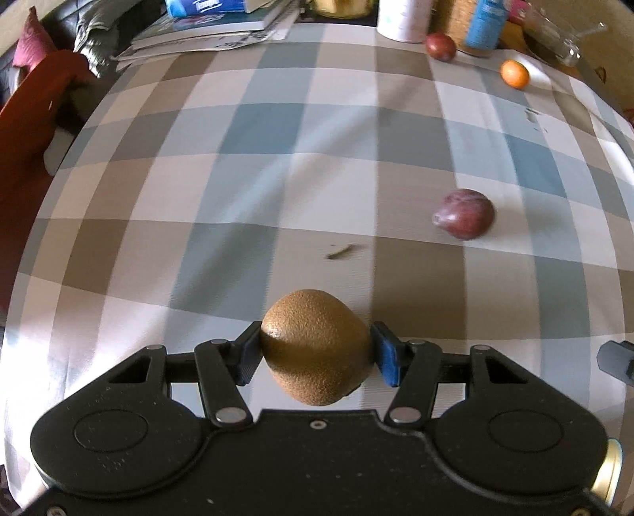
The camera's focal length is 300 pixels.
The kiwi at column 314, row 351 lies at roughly 11.9 cm from the camera.
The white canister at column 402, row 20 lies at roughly 26.0 cm from the camera.
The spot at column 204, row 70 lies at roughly 27.6 cm from the camera.
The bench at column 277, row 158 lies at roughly 21.9 cm from the camera.
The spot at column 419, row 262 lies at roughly 18.6 cm from the camera.
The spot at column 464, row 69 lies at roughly 27.0 cm from the camera.
